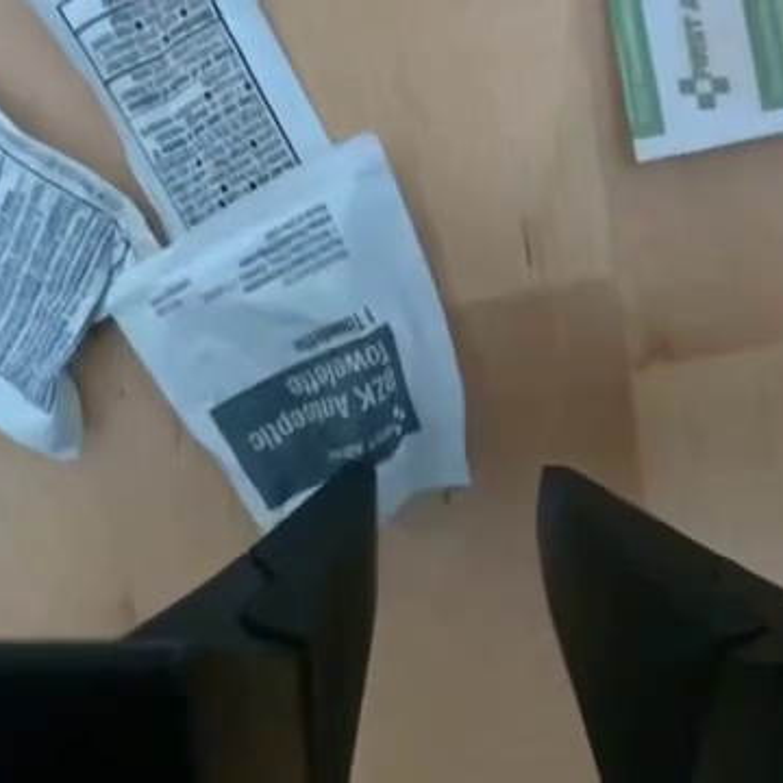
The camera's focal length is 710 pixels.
If a tool must reach the dark printed label at [316, 418] from the side not facing the green-printed strip at [753, 64], is that right or left, from the camera's view?
left
Plotting raw top-origin pixel (x, y) centers on a standard y-up chart, which point sits nearer the chart's top, the green-printed strip at [753, 64] or the dark printed label at [316, 418]?
the dark printed label
Which appears later when sweeping across the photo from right to left, the green-printed strip at [753, 64] or the dark printed label at [316, 418]?
the dark printed label
